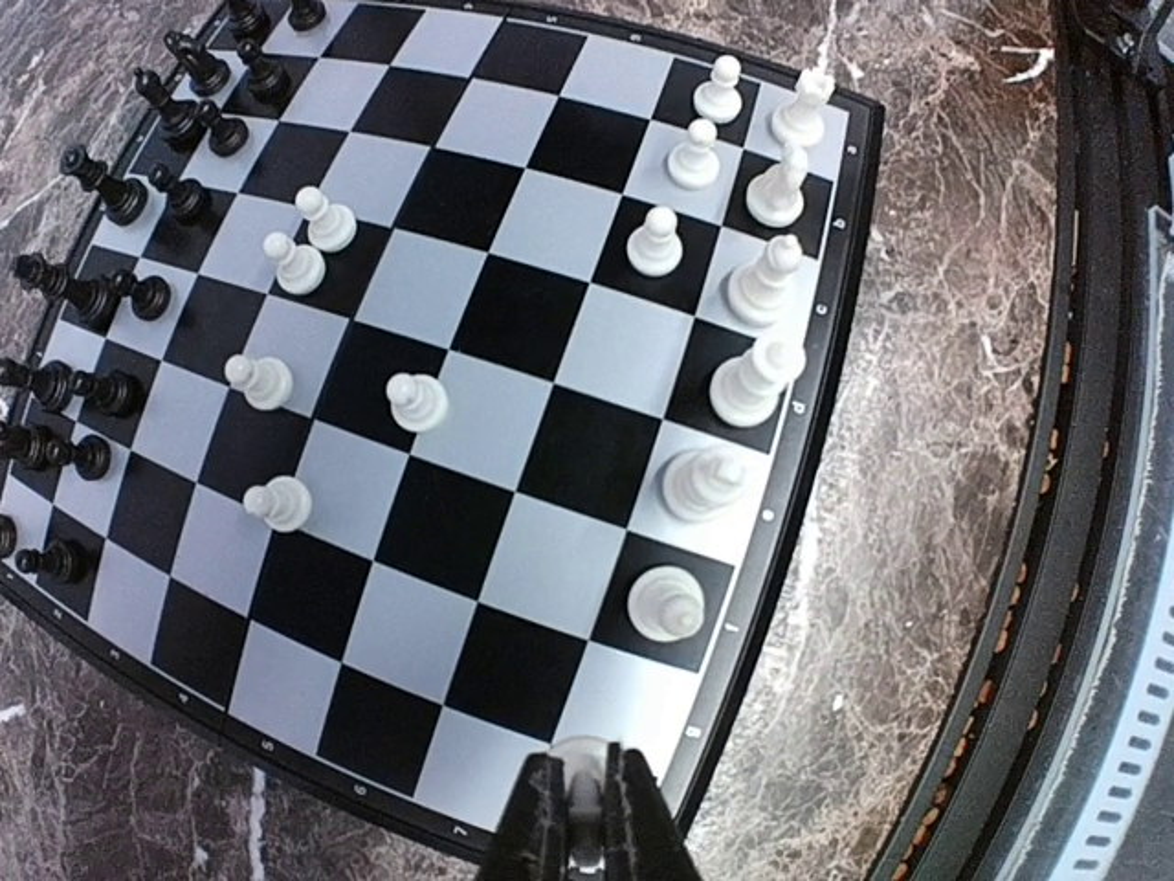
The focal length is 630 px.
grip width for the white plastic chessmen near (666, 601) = 1.9 centimetres
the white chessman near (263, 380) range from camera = 16.6 centimetres
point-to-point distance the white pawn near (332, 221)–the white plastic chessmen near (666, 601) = 14.4 centimetres
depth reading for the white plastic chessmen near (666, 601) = 15.2 centimetres
